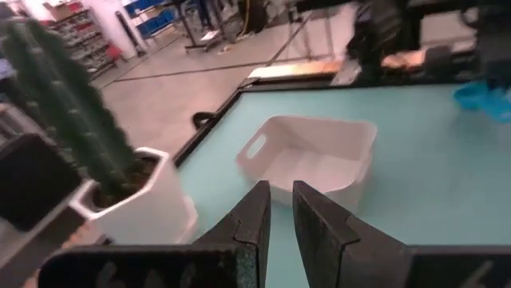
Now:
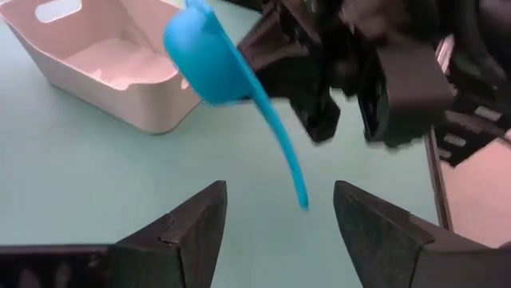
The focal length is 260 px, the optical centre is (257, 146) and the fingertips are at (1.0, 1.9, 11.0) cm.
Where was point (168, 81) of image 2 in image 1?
[348, 186]
